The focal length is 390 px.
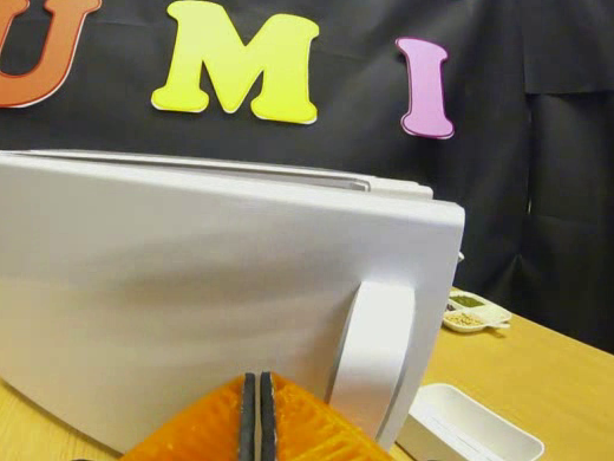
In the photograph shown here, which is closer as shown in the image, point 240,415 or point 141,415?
point 240,415

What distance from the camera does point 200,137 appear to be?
0.676 meters

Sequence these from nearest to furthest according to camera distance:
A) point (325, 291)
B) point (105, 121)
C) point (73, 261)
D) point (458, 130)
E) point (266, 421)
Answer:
1. point (266, 421)
2. point (325, 291)
3. point (73, 261)
4. point (105, 121)
5. point (458, 130)

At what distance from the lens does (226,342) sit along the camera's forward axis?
15.3 centimetres

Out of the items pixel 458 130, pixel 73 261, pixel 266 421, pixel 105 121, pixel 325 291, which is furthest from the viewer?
pixel 458 130

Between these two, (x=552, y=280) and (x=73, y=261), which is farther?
(x=552, y=280)

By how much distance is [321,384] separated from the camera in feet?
0.488

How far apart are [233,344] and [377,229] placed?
0.081 metres

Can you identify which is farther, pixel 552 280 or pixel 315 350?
pixel 552 280

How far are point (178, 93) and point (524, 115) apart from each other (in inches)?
36.61

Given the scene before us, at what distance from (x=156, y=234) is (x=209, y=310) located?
43 mm

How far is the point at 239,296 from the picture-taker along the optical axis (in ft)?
0.487

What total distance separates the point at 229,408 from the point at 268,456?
3.6 cm

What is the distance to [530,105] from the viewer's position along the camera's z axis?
2.985 ft

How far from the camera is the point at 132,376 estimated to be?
6.74 inches

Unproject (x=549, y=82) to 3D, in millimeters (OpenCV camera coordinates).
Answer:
(708, -459, 838)

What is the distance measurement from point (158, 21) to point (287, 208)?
702mm

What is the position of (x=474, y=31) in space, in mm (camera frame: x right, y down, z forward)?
(472, -598, 821)

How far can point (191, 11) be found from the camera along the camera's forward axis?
2.021 feet

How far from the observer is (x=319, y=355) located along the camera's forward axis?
0.482 feet

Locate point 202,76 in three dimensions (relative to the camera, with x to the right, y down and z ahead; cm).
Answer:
(-19.8, -33.9, 65.5)

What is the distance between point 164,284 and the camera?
15.4 cm

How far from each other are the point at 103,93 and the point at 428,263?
0.680m
